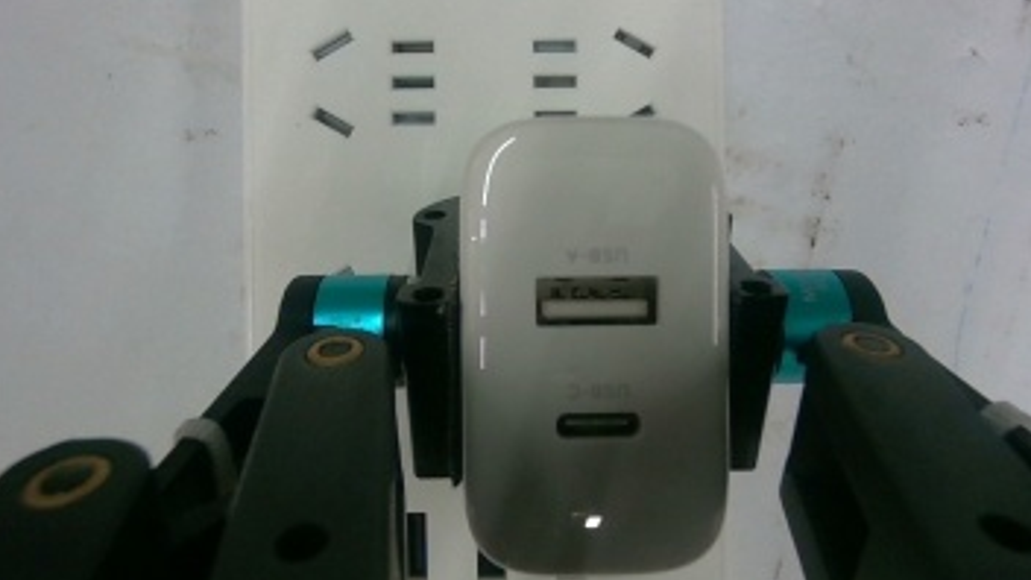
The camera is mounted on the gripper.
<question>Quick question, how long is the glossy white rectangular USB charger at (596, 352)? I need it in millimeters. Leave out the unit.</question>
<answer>53</answer>
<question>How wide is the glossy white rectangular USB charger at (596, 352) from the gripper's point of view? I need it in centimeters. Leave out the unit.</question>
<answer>3.1</answer>
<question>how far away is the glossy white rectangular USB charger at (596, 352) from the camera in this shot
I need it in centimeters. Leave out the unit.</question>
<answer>7.4</answer>
